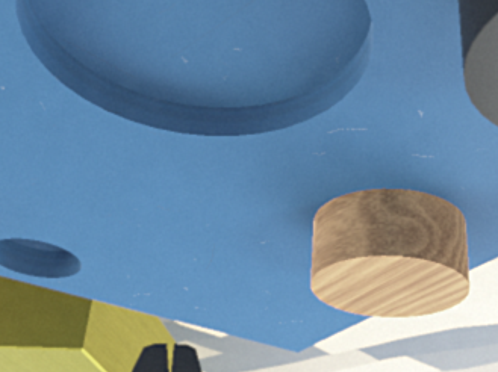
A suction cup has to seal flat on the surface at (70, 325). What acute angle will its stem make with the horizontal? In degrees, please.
0
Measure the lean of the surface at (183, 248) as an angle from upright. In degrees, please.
90
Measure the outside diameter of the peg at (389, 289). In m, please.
0.03
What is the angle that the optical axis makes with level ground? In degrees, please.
29
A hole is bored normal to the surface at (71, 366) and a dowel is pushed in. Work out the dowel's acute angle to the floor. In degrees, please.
90
